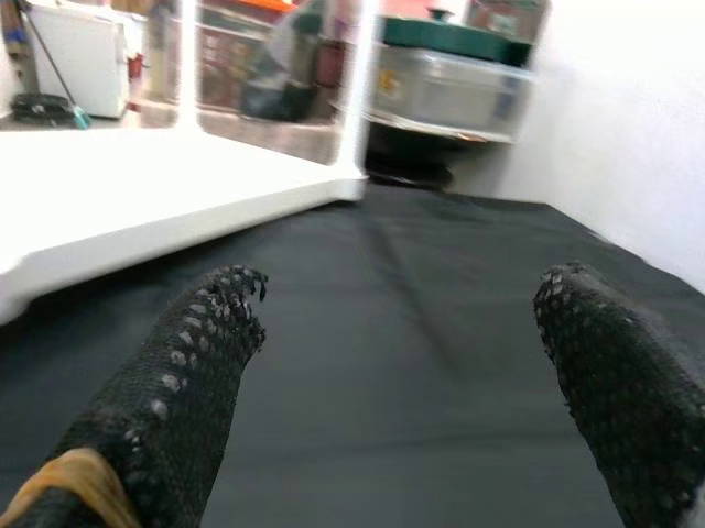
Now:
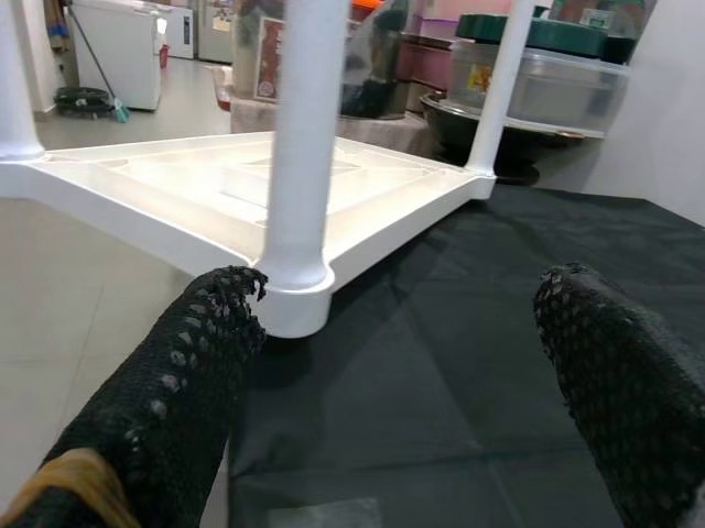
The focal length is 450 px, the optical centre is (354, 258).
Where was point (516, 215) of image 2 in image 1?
[385, 216]
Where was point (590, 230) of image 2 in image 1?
[461, 232]
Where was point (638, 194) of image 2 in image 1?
[541, 198]
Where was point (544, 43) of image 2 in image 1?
[443, 46]
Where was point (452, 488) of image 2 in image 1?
hidden
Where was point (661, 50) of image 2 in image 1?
[557, 54]
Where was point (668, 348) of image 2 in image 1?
on the gripper
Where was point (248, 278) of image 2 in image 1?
on the gripper
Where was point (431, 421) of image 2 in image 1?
hidden
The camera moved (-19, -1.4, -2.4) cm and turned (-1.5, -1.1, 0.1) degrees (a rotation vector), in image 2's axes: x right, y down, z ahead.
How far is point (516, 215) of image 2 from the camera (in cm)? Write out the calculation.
Same point in image 1: (385, 216)
Lens distortion: small
With the camera's turn undone = (385, 216) rotated by (1.5, 1.1, -0.1) degrees = (394, 204)
Shift in x = 394 − 516 = -122 px
Pixels from centre = 394 − 354 = 40 px
Depth = (focal length × move right − pixels from centre × move ahead) ÷ shift = (450 × (-19) − 40 × (-2.4)) ÷ (-122) = (-8550 − (-96)) ÷ (-122) = -8454 ÷ (-122) = 69.3 cm
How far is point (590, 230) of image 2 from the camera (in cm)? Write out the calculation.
Same point in image 1: (461, 232)
Lens distortion: small
With the camera's turn undone = (461, 232) rotated by (1.5, 1.1, -0.1) degrees = (470, 220)
Shift in x = 470 − 590 = -120 px
Pixels from centre = 470 − 354 = 116 px
Depth = (focal length × move right − pixels from centre × move ahead) ÷ shift = (450 × (-19) − 116 × (-2.4)) ÷ (-120) = (-8550 − (-278.4)) ÷ (-120) = -8271.6 ÷ (-120) = 68.9 cm
